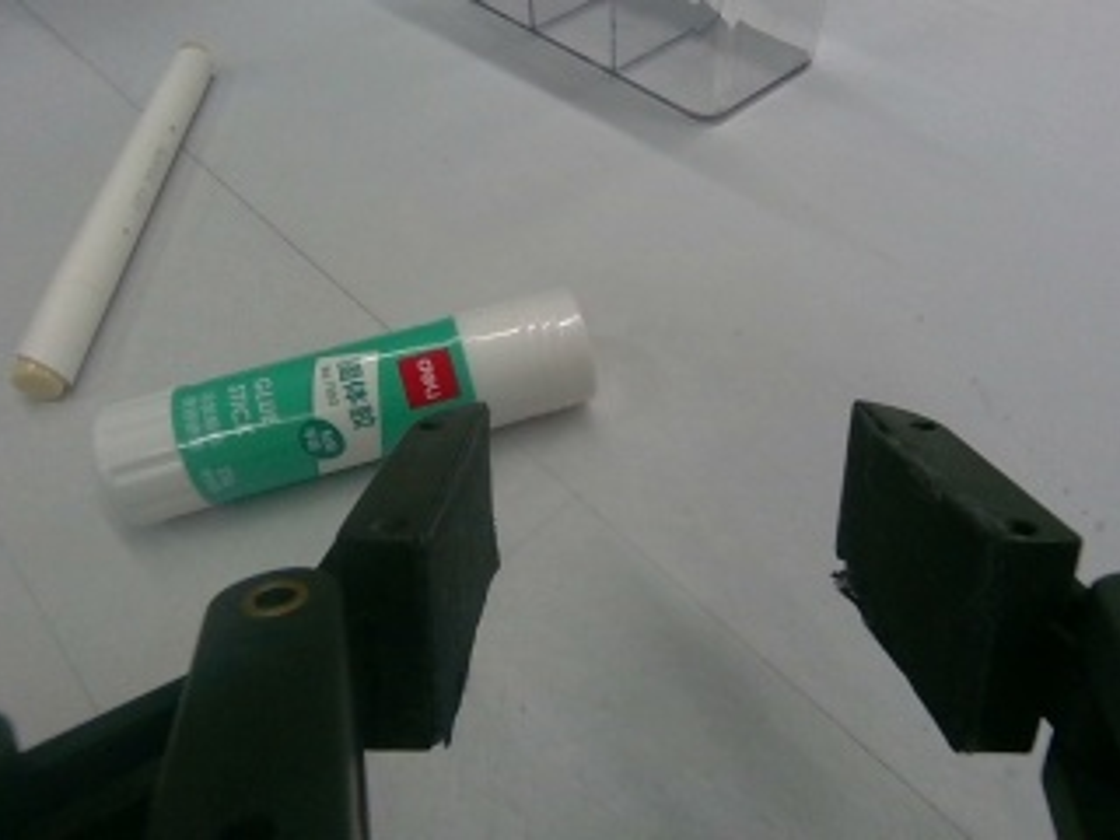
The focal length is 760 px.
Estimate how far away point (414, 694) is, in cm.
7.3
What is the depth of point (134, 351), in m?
0.188
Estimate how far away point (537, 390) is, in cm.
15.8
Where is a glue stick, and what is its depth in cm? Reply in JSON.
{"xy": [201, 446], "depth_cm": 14.5}
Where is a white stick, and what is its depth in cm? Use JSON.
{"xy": [89, 271], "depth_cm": 19.0}
